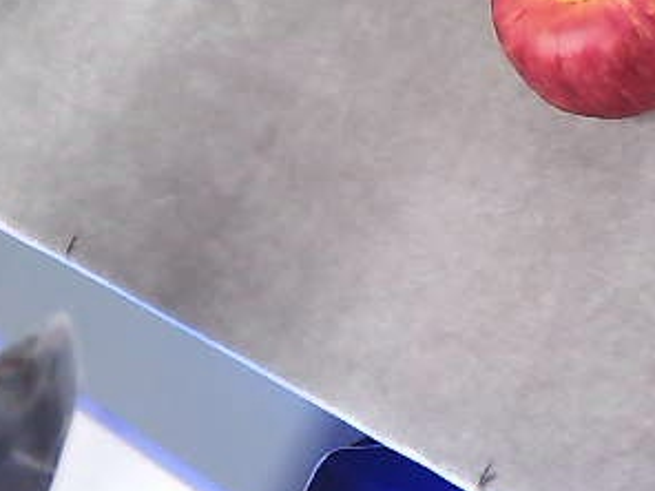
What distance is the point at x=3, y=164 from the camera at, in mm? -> 498 millimeters
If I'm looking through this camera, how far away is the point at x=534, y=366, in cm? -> 35.1 centimeters
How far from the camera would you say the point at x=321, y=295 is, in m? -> 0.398 meters
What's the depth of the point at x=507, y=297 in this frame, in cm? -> 36.1 centimeters
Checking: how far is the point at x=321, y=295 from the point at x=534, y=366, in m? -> 0.091 meters
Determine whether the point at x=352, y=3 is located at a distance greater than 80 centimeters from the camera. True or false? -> false
